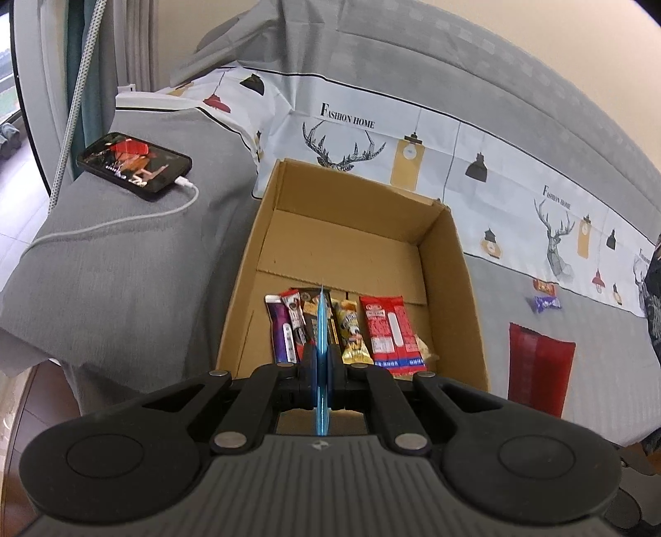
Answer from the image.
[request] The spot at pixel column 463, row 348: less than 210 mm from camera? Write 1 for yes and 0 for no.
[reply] 0
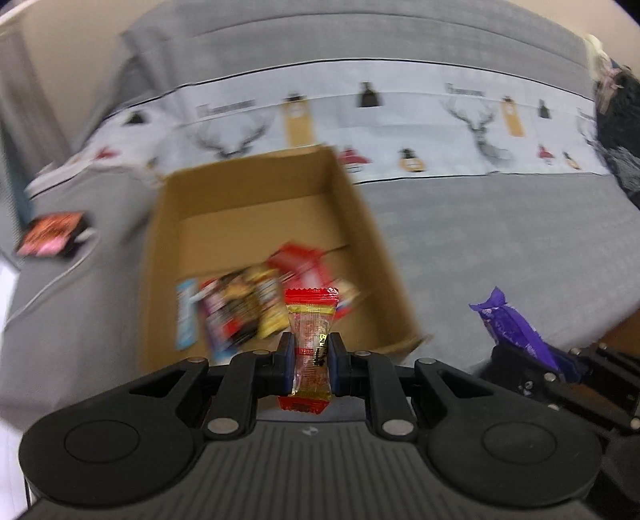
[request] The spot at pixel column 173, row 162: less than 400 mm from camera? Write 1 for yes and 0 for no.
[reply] 0
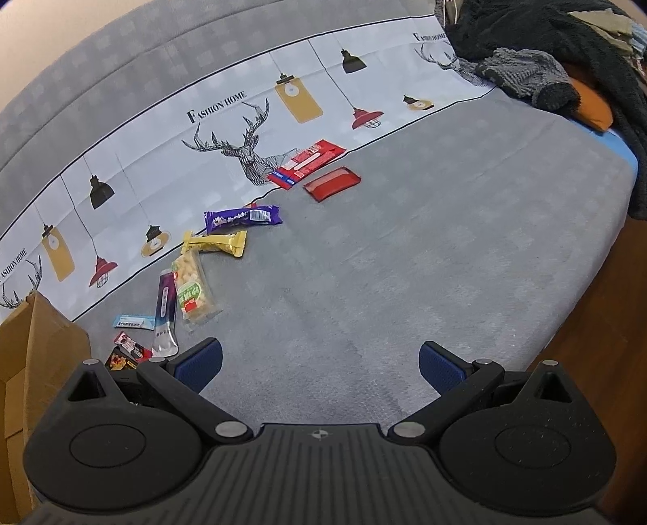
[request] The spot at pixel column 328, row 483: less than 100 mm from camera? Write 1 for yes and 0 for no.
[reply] 1
